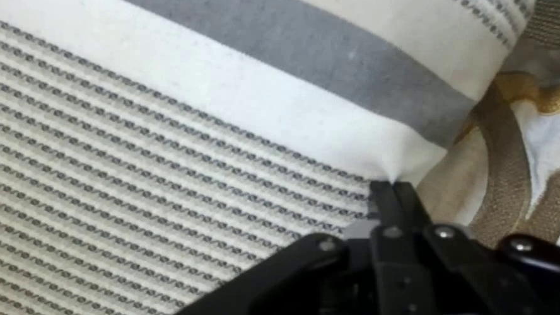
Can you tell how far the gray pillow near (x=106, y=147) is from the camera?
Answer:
about 7.2 inches
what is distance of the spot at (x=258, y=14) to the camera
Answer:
about 6.4 inches
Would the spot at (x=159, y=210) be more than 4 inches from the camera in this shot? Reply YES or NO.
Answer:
YES
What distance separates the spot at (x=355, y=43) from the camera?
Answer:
about 6.3 inches
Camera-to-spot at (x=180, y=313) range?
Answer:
about 3.8 inches
